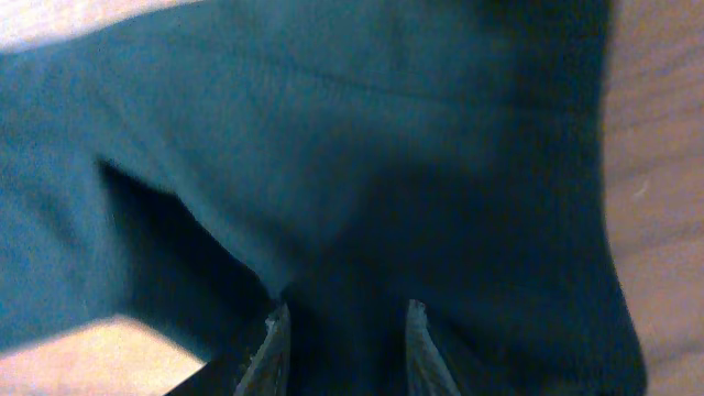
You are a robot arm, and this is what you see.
The lateral and vertical move bringing the gripper in line with the black fabric @ x=363, y=132 is 0.004 m right and 0.044 m up.
Moving straight along its axis, the tool tip reaches the level of the black fabric @ x=363, y=132 after 0.035 m.
